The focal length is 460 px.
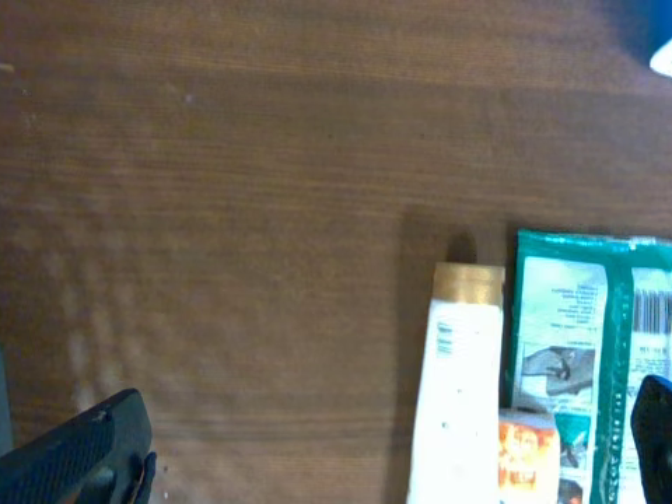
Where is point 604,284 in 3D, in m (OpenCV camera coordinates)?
(0.195, 0.024, 0.311)

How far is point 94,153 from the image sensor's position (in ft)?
1.120

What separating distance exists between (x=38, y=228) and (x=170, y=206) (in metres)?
0.093

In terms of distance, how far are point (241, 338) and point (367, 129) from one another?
0.178 metres

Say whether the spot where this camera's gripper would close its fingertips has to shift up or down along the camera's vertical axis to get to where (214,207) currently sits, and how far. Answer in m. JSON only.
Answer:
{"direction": "up", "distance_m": 0.066}

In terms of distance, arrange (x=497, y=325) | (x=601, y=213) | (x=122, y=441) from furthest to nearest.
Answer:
(x=601, y=213) > (x=497, y=325) > (x=122, y=441)

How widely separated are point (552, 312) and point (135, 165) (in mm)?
319

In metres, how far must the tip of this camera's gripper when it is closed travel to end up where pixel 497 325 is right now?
0.217

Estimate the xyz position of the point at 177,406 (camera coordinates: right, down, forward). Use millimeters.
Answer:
(-113, 112, 339)

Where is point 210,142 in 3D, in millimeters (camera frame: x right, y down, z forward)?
(-89, -79, 339)

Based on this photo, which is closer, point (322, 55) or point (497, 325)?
point (497, 325)

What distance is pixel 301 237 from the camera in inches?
13.25

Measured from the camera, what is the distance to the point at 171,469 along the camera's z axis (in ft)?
1.113

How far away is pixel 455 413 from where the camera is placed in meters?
0.294

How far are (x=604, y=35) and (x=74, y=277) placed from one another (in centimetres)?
43.3

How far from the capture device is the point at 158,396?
34.0cm

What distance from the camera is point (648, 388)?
79mm

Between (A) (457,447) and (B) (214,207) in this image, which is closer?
(A) (457,447)

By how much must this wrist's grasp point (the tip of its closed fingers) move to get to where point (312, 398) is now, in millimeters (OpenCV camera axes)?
(-25, 73, 241)

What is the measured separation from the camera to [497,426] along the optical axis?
29.4cm

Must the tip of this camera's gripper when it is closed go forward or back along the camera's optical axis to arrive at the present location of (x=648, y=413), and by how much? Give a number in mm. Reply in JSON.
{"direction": "back", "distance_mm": 18}

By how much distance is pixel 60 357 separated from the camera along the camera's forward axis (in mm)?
342

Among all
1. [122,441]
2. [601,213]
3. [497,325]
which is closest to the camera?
[122,441]

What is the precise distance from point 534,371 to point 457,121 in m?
0.193

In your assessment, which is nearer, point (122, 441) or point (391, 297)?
point (122, 441)

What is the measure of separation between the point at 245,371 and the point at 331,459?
9.1cm

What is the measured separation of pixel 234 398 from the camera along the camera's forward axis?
0.338 m
